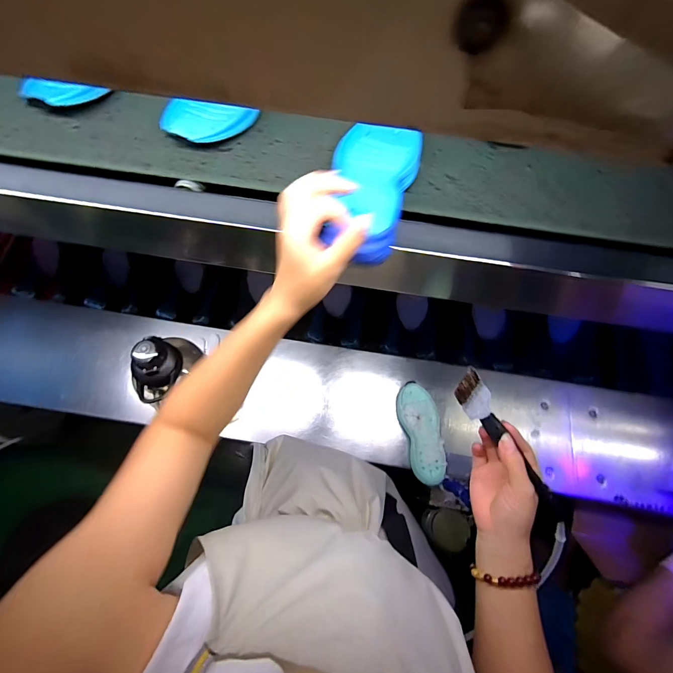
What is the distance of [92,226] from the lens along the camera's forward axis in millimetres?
792

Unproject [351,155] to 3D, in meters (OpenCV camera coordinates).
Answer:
(0.017, -0.212, 0.383)

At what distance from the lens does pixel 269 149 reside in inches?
16.25

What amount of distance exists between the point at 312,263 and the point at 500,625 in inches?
15.43

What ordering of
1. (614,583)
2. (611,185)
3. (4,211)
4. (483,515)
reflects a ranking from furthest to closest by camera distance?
(4,211)
(614,583)
(611,185)
(483,515)

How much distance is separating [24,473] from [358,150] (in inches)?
53.44

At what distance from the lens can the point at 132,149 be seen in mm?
410

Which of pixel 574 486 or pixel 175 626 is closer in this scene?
pixel 175 626

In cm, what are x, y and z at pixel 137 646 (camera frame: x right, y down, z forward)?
(-9.7, 15.1, 15.9)

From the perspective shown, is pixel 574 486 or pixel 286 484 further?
pixel 574 486

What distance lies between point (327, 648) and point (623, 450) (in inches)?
32.18

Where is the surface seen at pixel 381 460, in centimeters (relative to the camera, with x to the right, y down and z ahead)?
(9.0, 25.0, 65.8)

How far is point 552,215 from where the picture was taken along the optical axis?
0.378 metres

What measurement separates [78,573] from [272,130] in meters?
0.471

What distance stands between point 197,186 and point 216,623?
0.422 m

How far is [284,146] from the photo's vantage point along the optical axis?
1.362 ft

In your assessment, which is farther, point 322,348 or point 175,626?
point 322,348

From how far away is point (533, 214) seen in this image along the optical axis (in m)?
0.380

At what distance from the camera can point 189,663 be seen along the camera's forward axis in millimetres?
166

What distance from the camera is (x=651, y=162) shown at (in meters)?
0.384

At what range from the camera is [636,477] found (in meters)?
0.696

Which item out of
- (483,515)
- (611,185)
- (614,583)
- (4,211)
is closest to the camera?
(483,515)

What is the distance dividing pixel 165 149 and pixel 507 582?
61.6 centimetres
